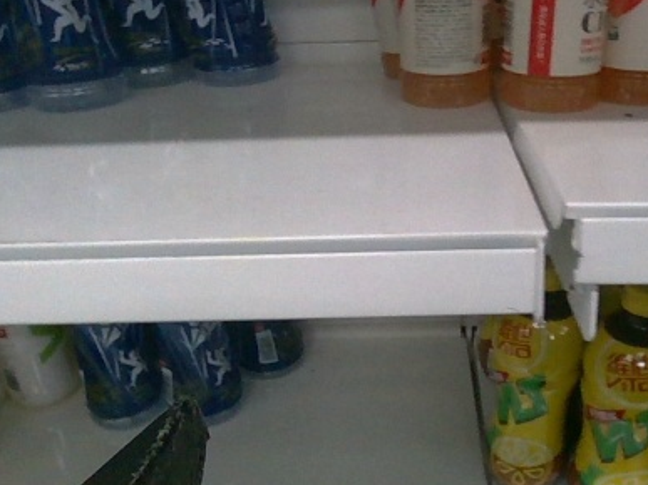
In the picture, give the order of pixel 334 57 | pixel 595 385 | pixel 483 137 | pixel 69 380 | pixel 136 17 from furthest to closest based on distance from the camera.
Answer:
pixel 69 380 → pixel 334 57 → pixel 136 17 → pixel 595 385 → pixel 483 137

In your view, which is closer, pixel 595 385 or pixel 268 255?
pixel 268 255

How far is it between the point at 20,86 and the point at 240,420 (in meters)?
0.333

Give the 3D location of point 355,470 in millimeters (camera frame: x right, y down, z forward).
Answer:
(27, 196, 566)

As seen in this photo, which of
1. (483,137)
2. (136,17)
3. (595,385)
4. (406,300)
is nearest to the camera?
(406,300)

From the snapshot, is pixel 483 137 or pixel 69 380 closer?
pixel 483 137

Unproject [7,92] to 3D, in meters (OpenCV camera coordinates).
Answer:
(-0.225, -0.107, 0.522)

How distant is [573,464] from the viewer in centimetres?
48.9

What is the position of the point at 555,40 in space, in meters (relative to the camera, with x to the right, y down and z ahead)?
(0.136, -0.120, 0.387)

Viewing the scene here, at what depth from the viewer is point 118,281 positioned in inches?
12.18

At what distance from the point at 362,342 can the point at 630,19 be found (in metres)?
0.439

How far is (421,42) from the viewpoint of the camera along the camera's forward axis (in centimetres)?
43.9

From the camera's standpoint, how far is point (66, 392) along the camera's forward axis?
27.14 inches

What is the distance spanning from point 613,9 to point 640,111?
65mm

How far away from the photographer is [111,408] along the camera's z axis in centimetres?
63.4

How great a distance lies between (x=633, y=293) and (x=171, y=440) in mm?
385

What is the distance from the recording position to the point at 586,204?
0.911ft

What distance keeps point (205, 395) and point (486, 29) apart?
1.303 ft

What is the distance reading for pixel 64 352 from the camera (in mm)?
678

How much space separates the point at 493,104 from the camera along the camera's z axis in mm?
452

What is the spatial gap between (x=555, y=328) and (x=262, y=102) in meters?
0.263

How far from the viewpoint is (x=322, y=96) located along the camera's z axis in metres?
0.505

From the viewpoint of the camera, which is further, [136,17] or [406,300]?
[136,17]
